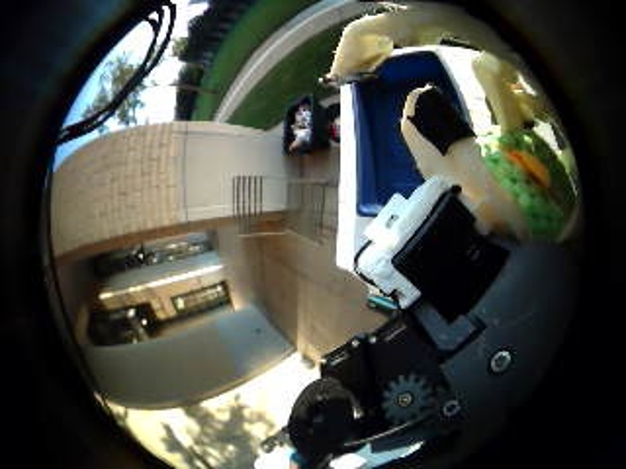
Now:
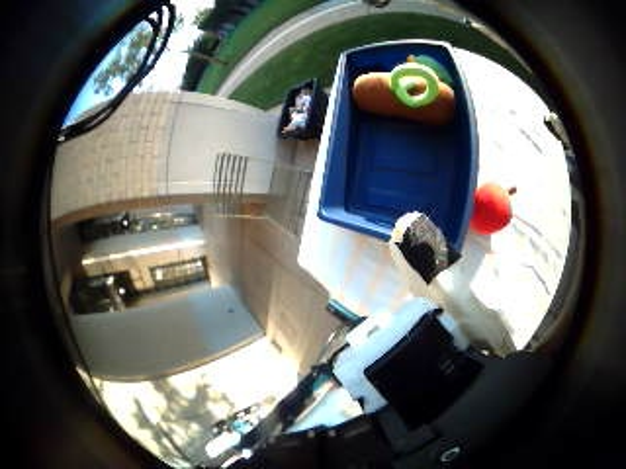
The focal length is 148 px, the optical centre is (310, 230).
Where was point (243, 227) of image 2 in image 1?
[261, 247]
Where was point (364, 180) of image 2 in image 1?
[388, 177]
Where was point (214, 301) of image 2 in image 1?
[239, 323]
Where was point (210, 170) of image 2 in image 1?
[227, 194]
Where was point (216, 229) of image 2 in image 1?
[233, 252]
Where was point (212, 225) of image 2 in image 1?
[228, 249]
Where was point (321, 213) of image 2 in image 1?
[361, 210]
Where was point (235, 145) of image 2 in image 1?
[247, 166]
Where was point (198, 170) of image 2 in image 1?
[215, 195]
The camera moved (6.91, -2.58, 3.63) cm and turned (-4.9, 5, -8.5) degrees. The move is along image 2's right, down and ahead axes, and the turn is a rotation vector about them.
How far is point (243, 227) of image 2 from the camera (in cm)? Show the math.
Same point in image 1: (261, 247)
Lens distortion: small
Without the rotation = (261, 247) rotated by (4.9, -5, 8.5) degrees = (245, 226)
Parallax in x = 245 − 243 = 2 px, too small to triangulate
Estimated depth ≈ 269.7 cm
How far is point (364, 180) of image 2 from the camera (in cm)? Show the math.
Same point in image 1: (388, 177)
Lens distortion: too large to triangulate
Estimated depth ≈ 30.6 cm
